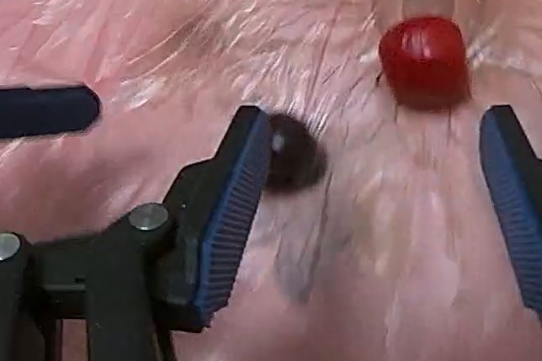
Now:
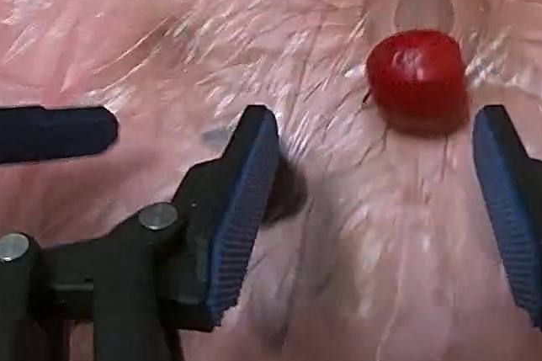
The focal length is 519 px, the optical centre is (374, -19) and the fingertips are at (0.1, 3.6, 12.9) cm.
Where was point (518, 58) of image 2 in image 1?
[512, 42]
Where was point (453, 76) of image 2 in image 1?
[455, 56]
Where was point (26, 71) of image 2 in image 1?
[59, 66]
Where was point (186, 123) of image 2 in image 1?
[214, 107]
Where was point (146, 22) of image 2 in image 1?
[174, 19]
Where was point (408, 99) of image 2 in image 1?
[415, 76]
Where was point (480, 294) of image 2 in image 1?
[485, 247]
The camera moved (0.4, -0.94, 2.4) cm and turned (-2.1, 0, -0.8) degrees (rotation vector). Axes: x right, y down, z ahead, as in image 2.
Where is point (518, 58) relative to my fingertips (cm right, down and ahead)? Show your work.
Same point in image 1: (512, 42)
Lens distortion: small
With the camera's turn undone = (512, 42) rotated by (2.1, 0, 0.8) degrees = (511, 25)
Parallax in y = 25 - 58 = -33 px
Pixels from centre = 25 - (-19) = 44 px
Depth = (focal length * move down - pixels from centre * move ahead) / parallax = (519 * (-0.94) - 44 * 2.4) / (-33) = (-487.86 - 105.6) / (-33) = -593.46 / (-33) = 18.0 cm
Right of the camera ~ 5.2 cm
Down from the camera ~ 2.8 cm
Offset = (right, down, depth) - fingertips = (5.2, 2.8, 18.0) - (0.1, 3.6, 12.9) = (5.1, -0.8, 5.1) cm
If I closed now, would that point be between the fingertips? no
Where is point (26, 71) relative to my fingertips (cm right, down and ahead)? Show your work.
Same point in image 1: (59, 66)
Lens distortion: too large to triangulate
Depth ~ 19.5 cm
Right of the camera ~ -15.9 cm
Down from the camera ~ 4.1 cm
Offset = (right, down, depth) - fingertips = (-15.9, 4.1, 19.5) - (0.1, 3.6, 12.9) = (-16.0, 0.5, 6.6) cm
If I closed now, would that point be between the fingertips? no
